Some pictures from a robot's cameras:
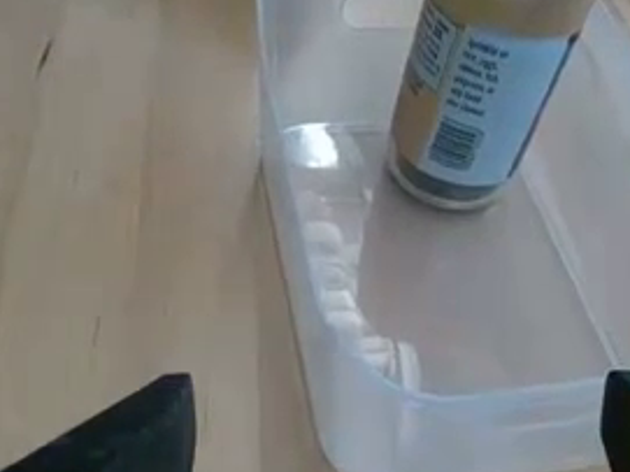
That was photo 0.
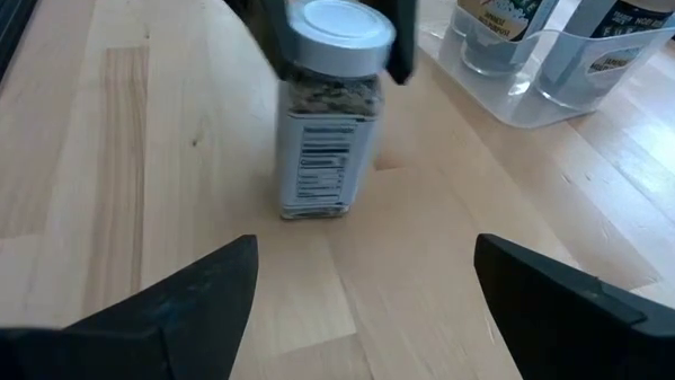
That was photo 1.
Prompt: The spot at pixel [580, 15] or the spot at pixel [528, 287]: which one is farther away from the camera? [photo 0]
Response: the spot at pixel [528, 287]

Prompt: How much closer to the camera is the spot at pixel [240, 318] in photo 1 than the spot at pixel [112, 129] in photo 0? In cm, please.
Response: 25.6 centimeters

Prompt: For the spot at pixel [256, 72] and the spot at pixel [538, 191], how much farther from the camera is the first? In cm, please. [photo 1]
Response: approximately 6.0 centimeters

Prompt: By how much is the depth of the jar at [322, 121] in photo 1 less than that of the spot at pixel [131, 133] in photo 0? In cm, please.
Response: 17.7 centimeters

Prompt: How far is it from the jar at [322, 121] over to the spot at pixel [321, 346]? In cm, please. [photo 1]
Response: approximately 10.5 centimeters

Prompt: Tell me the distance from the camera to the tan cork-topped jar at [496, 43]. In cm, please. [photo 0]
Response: approximately 26.3 centimeters

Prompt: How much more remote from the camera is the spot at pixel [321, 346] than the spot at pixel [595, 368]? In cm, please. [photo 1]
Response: approximately 10.4 centimeters

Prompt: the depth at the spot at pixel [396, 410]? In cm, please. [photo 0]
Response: approximately 18.6 centimeters

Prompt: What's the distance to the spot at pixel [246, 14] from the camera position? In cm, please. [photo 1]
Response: approximately 16.5 centimeters

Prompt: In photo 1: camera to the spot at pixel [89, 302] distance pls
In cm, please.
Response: approximately 17.5 centimeters

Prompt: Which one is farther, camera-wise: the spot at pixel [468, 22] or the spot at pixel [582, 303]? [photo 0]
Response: the spot at pixel [582, 303]

